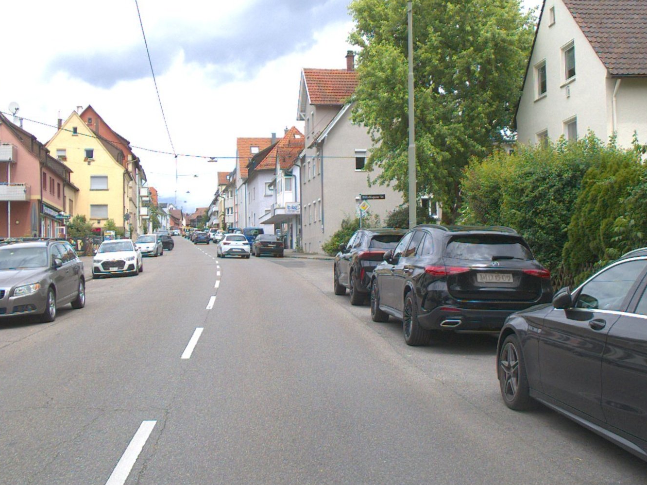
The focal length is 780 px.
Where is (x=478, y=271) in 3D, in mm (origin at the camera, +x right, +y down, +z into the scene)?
(1995, 350, 10147)

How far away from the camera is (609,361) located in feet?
17.8

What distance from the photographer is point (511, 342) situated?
23.4 feet

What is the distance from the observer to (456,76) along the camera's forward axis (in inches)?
1337

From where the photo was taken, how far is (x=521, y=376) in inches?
275

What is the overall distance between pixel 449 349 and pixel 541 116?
81.2 ft

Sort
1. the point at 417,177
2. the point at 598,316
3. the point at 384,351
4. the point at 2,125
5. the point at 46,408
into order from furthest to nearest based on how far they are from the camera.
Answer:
the point at 2,125
the point at 417,177
the point at 384,351
the point at 46,408
the point at 598,316

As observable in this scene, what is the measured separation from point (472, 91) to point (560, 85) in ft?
13.5

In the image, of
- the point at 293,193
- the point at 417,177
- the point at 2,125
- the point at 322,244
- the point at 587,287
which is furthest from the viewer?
the point at 293,193

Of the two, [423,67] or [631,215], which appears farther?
[423,67]

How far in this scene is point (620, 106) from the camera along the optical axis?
89.4 ft

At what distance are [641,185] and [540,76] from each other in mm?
21191

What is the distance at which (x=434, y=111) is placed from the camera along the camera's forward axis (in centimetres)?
3454

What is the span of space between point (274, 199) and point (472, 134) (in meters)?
45.7

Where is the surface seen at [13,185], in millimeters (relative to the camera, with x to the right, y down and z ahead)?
(-22508, -3918, 56317)

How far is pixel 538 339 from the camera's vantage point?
21.9ft

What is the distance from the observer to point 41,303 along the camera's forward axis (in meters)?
14.0

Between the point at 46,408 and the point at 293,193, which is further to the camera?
the point at 293,193

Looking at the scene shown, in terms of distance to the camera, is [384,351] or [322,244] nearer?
[384,351]

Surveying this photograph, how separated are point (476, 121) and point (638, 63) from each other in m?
7.67

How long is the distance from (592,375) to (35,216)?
5394 centimetres

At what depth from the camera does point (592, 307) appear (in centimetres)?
584

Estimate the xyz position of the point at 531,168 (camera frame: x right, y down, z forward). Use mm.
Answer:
(4656, -1580, 17668)
